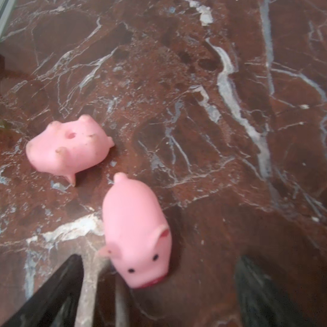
From the tips of the fingers, how far is it to the small pink rubbery toy pig at column 136, row 231, in m?
=> 0.018
